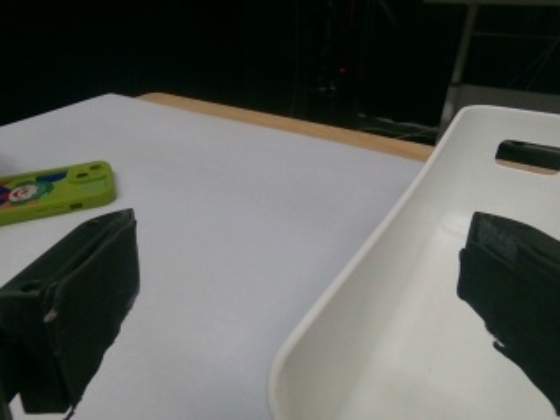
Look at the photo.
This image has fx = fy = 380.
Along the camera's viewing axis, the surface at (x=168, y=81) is 1.619 m out.
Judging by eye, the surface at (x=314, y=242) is 0.296 m from the camera.
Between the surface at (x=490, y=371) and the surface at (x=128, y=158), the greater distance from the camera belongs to the surface at (x=128, y=158).
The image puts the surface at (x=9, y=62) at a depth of 1.026 m.
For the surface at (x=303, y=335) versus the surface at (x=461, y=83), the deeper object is the surface at (x=461, y=83).
